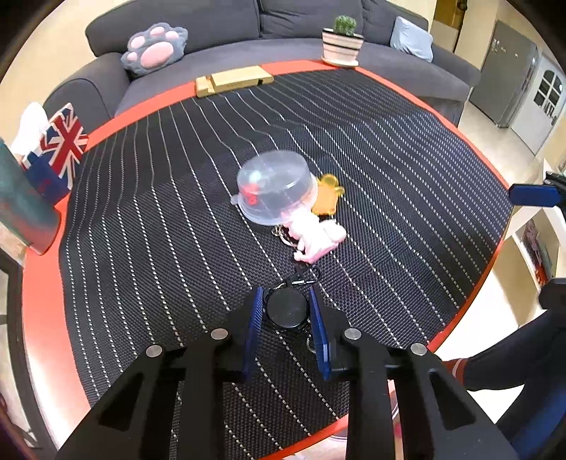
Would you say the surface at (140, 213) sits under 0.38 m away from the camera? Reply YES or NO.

YES

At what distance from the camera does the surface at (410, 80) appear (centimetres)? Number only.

67.1

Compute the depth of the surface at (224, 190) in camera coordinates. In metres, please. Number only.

0.172

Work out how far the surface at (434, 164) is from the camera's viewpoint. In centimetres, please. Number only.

20.7

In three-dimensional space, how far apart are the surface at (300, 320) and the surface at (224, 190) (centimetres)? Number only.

11.9

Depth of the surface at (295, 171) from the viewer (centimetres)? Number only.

14.1

